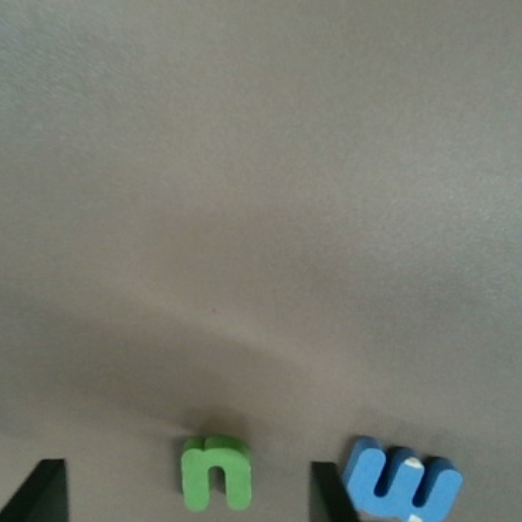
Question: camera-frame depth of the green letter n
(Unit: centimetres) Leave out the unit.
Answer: 18.4

